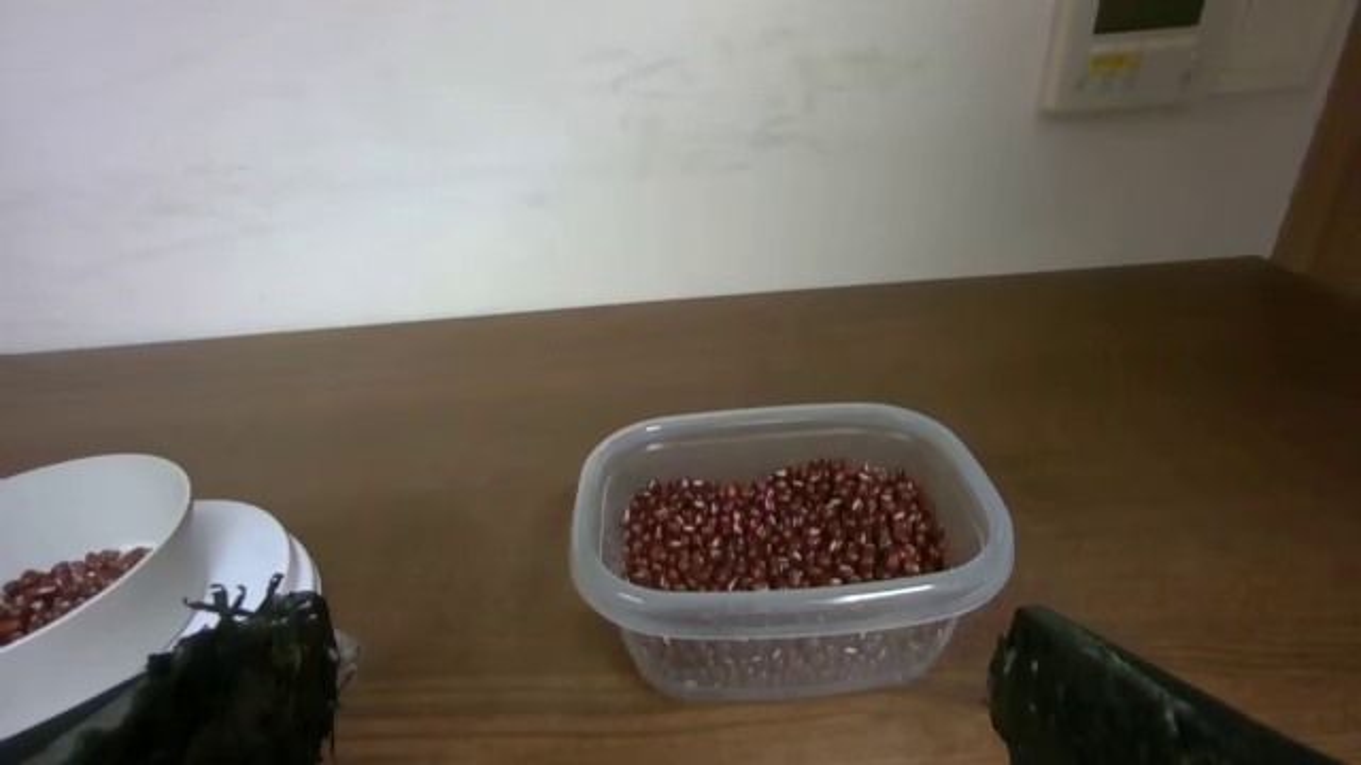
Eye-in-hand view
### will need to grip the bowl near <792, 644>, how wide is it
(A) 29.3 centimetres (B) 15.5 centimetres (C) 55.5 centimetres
B

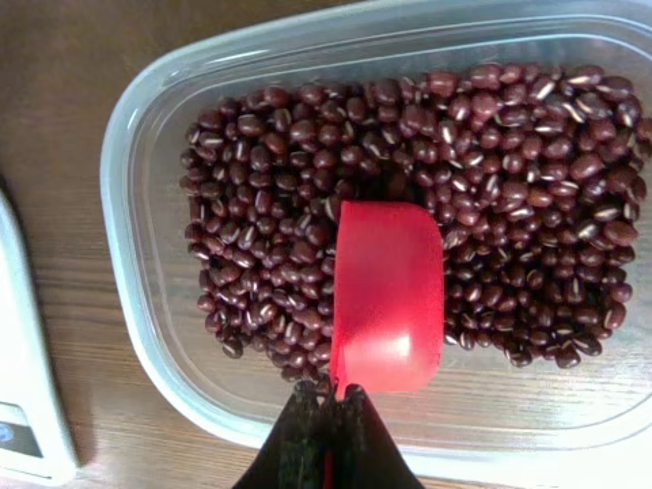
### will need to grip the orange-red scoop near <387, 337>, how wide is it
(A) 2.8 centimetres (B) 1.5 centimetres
A

